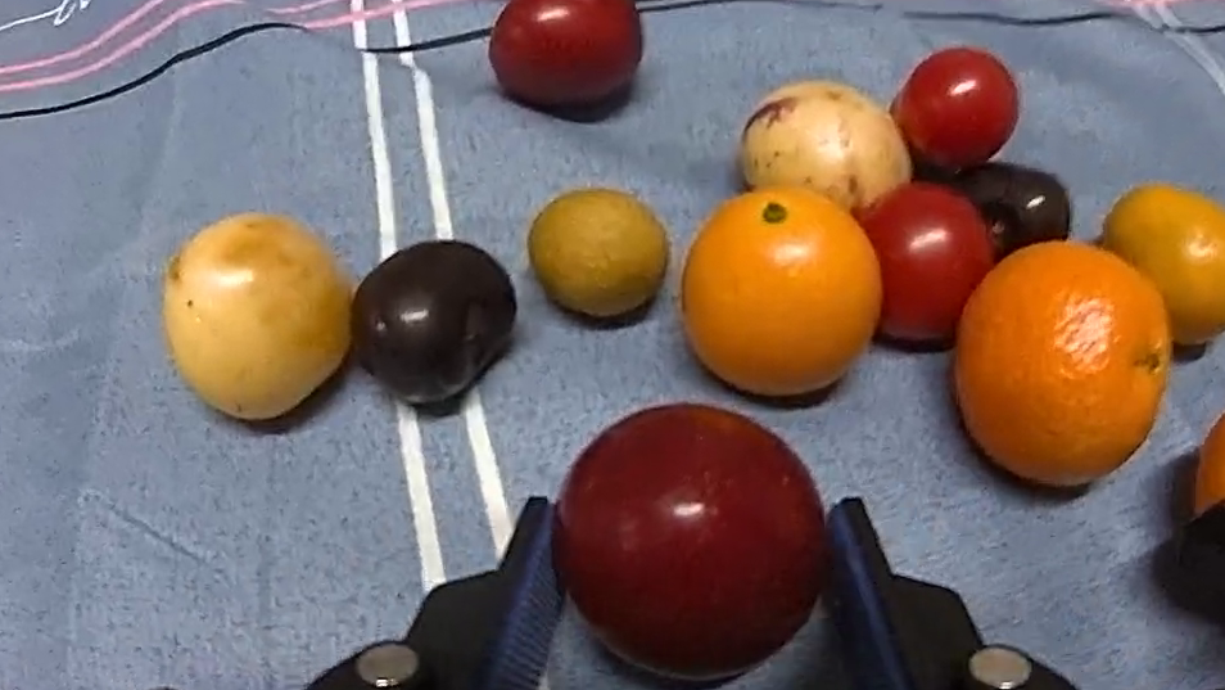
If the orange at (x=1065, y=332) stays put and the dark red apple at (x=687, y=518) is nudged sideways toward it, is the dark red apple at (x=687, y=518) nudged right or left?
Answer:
right
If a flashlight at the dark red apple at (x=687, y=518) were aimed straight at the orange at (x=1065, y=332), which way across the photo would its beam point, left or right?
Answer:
right
